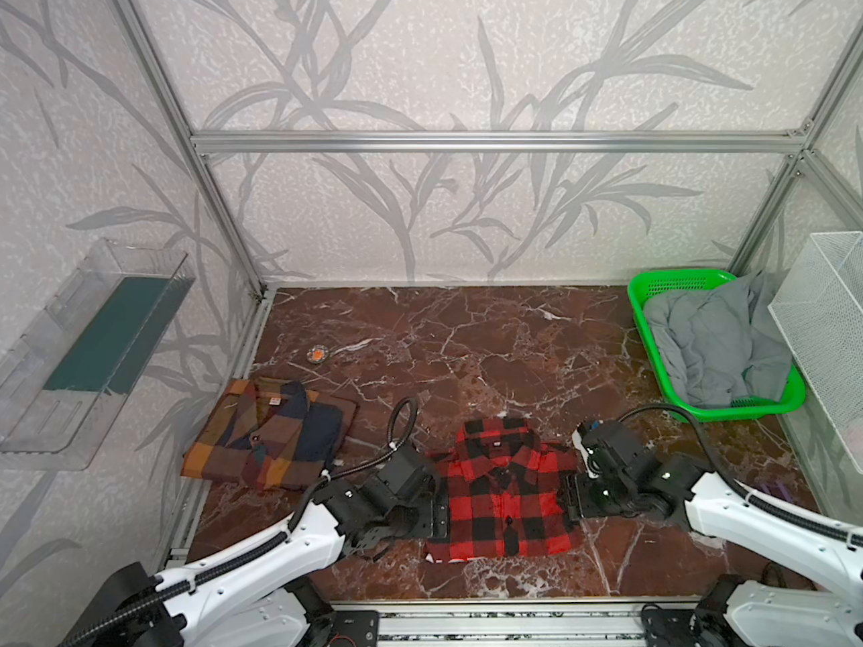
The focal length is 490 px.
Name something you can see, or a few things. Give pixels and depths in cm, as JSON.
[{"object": "grey long sleeve shirt", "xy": [723, 344], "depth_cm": 109.7}, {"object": "small orange round object", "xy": [316, 354], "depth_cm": 110.2}, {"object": "folded brown plaid shirt", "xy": [256, 405], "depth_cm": 96.9}]
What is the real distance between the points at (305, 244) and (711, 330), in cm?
96.6
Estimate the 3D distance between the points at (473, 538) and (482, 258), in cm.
66.9
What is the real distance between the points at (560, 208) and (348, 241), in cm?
51.0
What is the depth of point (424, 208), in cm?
112.2
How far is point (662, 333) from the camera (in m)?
1.036
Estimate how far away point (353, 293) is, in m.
1.243
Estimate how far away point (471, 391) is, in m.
1.048
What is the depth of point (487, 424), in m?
0.951
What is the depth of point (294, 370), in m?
1.096
